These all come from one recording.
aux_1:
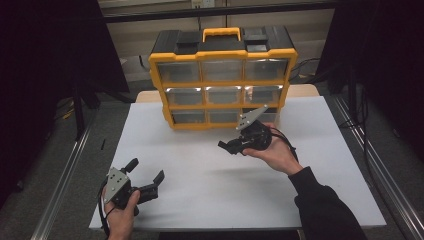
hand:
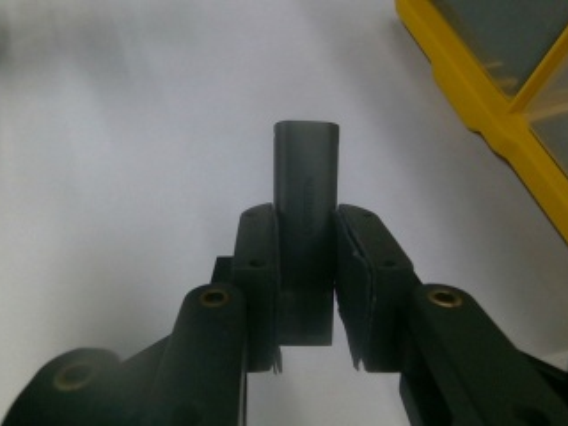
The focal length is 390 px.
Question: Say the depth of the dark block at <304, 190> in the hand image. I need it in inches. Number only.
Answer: 3.5

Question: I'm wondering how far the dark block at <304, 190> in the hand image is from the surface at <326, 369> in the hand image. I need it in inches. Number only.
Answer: 5.0

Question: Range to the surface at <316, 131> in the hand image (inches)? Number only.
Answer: 3.4

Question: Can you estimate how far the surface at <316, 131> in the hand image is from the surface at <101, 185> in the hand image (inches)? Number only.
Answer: 7.5

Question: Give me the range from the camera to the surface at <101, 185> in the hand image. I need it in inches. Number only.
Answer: 9.3

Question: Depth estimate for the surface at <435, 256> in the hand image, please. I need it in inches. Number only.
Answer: 8.4

